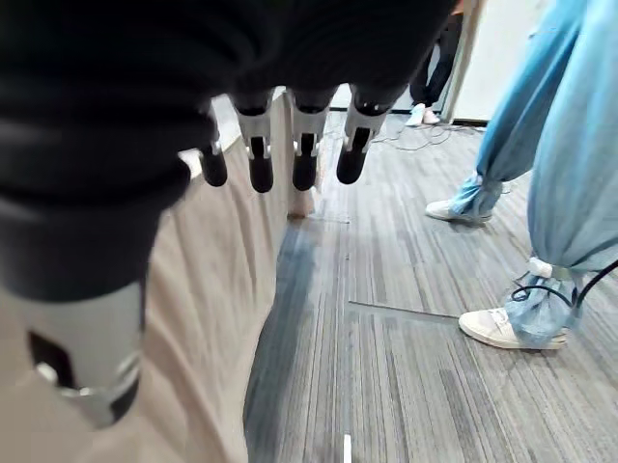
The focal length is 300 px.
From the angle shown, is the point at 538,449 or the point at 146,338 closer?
the point at 146,338

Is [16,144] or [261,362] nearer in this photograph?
[16,144]

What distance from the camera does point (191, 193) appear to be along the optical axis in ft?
1.06

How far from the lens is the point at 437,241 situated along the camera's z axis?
3.868 ft

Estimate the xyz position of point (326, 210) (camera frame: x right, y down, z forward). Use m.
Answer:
(0.120, -0.190, 1.447)

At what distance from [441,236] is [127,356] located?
127.8 centimetres

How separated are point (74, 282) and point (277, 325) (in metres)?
0.79

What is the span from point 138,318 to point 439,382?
745 millimetres

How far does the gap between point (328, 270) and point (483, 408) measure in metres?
0.56

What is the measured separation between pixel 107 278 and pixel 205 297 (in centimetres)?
31.5

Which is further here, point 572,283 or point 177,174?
point 572,283

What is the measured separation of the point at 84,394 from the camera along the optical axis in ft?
0.27

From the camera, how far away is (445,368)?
27.86 inches

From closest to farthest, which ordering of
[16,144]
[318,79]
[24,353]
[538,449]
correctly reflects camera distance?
[16,144], [318,79], [24,353], [538,449]

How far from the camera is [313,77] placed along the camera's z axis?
7.0 centimetres

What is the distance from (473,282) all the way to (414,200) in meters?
0.67

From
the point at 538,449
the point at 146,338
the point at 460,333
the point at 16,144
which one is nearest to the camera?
the point at 16,144

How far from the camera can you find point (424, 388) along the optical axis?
66.5cm

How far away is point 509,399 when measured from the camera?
2.106 feet

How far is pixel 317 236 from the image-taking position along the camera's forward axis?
1229 millimetres

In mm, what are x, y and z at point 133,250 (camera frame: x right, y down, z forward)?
(-36, 0, 66)

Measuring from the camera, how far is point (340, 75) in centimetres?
7.0

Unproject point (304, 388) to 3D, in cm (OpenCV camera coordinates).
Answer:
(0.6, 30.2, 66.2)
